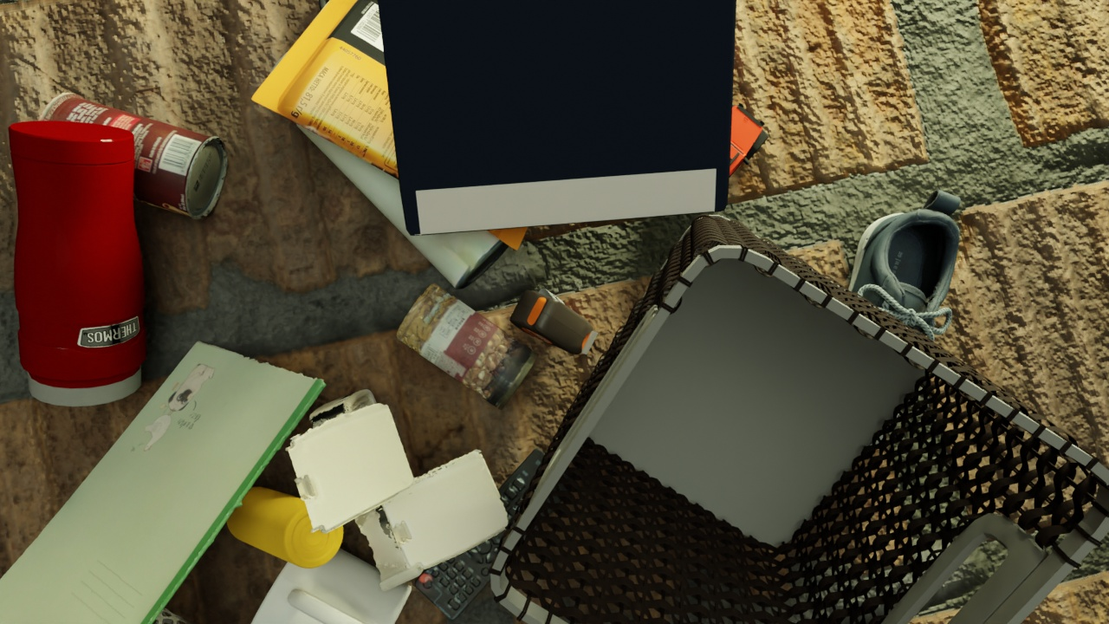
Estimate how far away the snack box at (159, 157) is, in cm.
63.9
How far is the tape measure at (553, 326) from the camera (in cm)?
65.7
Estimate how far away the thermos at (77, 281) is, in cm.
59.5
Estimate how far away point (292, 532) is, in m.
0.572
